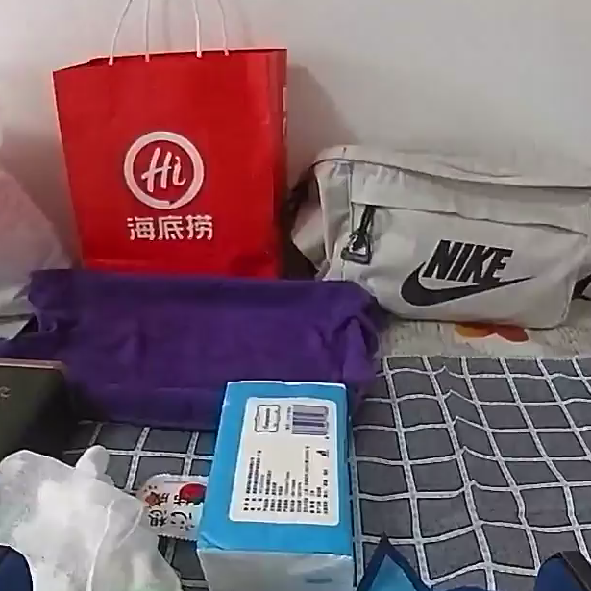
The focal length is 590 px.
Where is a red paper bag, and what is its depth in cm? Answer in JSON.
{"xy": [173, 142], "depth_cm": 56.0}
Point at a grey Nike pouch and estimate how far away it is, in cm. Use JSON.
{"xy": [445, 237], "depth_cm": 58.2}
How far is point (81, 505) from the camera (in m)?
0.335
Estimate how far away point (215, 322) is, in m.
0.618
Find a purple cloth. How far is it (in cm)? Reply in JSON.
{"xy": [152, 350], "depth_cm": 58.0}
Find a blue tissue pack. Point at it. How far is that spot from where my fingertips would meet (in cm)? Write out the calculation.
Where the fingertips would meet: at (289, 545), depth ≈ 12.9 cm
Blue tissue pack: at (280, 524), depth ≈ 33.5 cm
Ahead = object depth - fingertip depth = 33.5 - 12.9 = 20.6 cm
Right of the fingertips ≈ -0.4 cm
Down from the fingertips ≈ 4.5 cm
Total distance = √(ahead² + right² + down²) = √(20.6² + (-0.4)² + 4.5²) = 21.1 cm
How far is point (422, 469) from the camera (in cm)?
44.7
